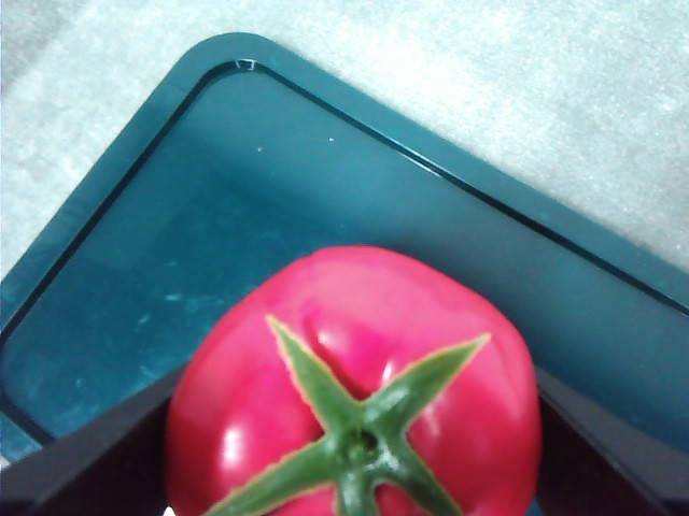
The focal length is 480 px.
Which direction along the image's vertical axis must the gripper shift to point at the dark tray at 254,161?
=> To point right at the dark tray at 254,161, the image-frame shift for the gripper is up.
Which direction along the image's vertical axis must the gripper shift to point at the tomato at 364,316?
=> To point right at the tomato, the image-frame shift for the gripper is up.
Would the gripper have to move left or right to meet the dark tray at 254,161?
=> To center on the dark tray at 254,161, the arm must translate left.
